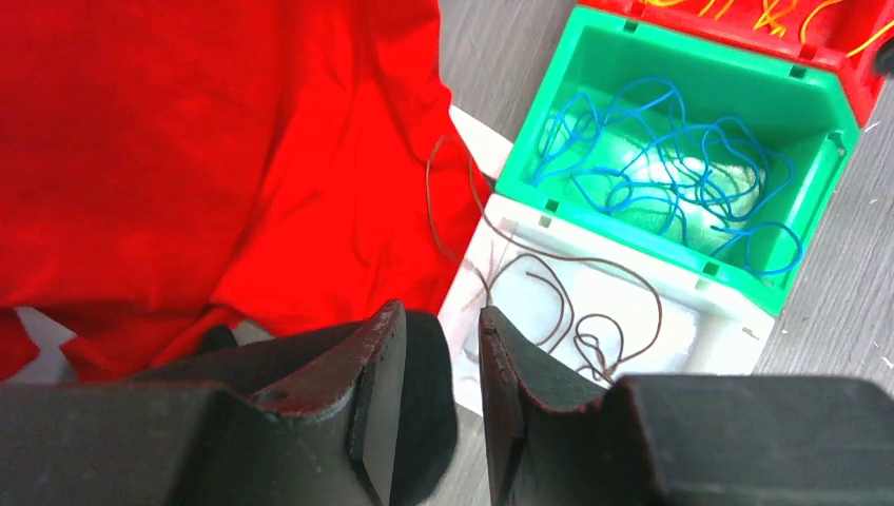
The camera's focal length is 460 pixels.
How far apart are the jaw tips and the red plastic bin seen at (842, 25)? The red plastic bin lies roughly 13.1 inches from the fingertips.
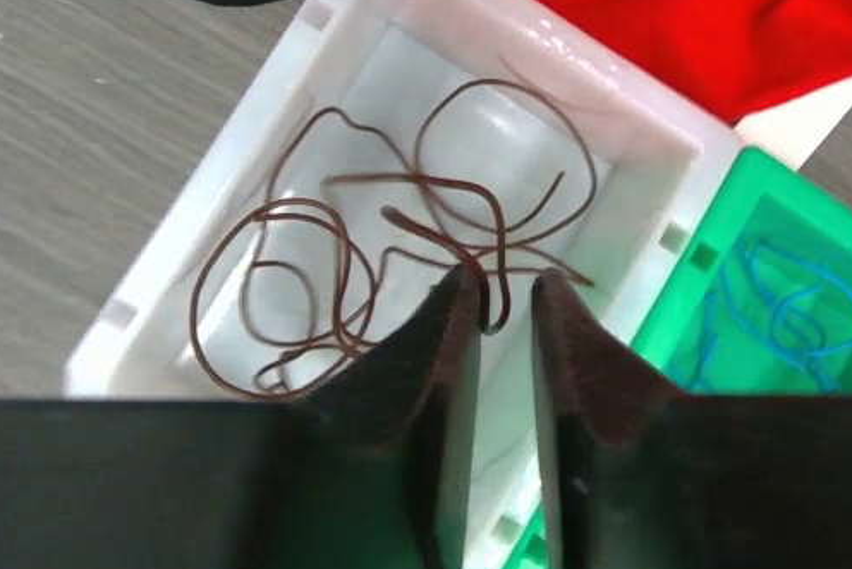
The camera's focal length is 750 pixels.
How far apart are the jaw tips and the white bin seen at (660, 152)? The white bin lies roughly 3.6 inches from the fingertips.
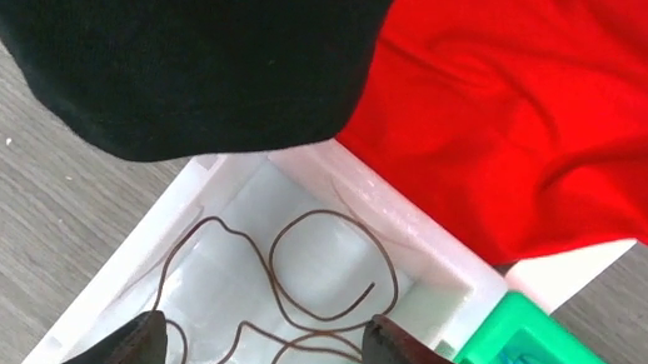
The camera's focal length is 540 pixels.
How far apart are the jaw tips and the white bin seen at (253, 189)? The white bin lies roughly 5.3 inches from the fingertips.
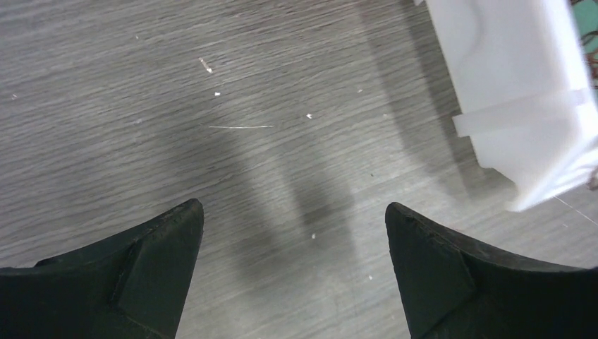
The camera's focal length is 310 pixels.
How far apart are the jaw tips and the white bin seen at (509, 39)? The white bin lies roughly 5.4 inches from the fingertips.
